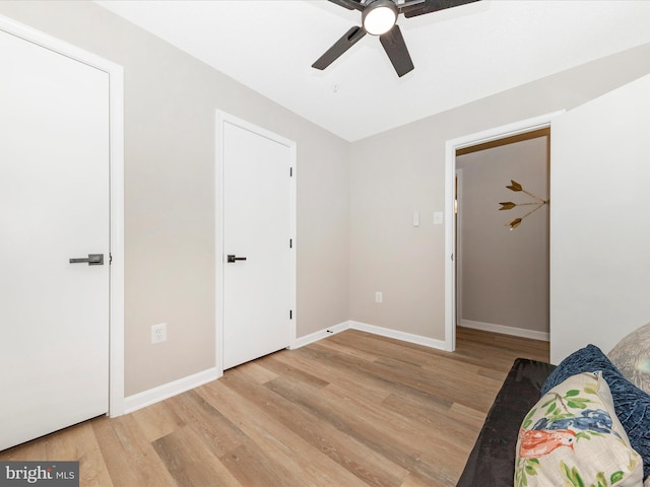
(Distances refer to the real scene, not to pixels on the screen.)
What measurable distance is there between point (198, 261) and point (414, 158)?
2.46m

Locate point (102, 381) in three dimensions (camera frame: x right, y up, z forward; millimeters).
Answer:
(-1363, -848, 1678)

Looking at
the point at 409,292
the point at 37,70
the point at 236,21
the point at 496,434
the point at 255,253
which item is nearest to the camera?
the point at 496,434

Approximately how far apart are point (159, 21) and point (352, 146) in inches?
93.8

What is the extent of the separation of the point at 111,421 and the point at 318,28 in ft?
9.23

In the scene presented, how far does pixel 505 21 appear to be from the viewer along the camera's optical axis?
1.77m

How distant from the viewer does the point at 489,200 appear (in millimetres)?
3594

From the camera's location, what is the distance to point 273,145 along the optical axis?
106 inches

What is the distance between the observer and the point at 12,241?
4.63 feet

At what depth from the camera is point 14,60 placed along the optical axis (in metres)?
1.43

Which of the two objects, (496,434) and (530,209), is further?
(530,209)

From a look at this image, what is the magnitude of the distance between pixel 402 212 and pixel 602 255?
1701 millimetres

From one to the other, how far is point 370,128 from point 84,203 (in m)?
2.82

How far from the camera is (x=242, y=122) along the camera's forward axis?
242 cm

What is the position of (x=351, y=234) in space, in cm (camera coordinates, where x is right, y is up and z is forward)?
(36, 12, 367)

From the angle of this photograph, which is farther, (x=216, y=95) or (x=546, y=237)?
(x=546, y=237)

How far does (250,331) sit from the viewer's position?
2504 mm

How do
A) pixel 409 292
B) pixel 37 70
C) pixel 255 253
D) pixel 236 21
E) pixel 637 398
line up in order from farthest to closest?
pixel 409 292
pixel 255 253
pixel 236 21
pixel 37 70
pixel 637 398

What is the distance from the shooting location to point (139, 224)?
5.96ft

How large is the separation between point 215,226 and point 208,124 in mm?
816

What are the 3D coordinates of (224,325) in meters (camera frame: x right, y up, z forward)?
(-0.84, -0.69, 2.30)

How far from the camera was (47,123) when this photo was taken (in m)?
1.51

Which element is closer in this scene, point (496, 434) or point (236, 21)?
point (496, 434)
